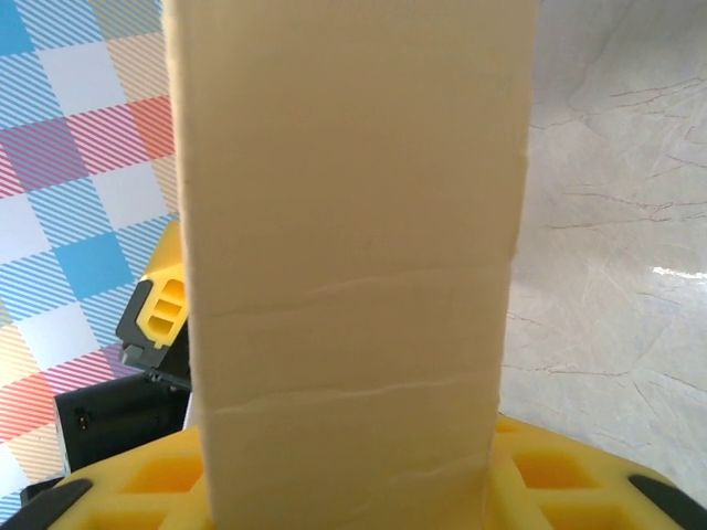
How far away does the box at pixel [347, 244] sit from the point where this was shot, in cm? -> About 5.8cm from the camera.
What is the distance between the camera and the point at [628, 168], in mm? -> It's 174mm away.
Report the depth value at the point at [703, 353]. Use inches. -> Roughly 6.8in from the viewpoint.
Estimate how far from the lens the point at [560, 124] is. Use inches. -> It's 7.7in away.
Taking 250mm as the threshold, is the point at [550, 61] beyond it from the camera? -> no
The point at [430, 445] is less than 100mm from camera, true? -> yes
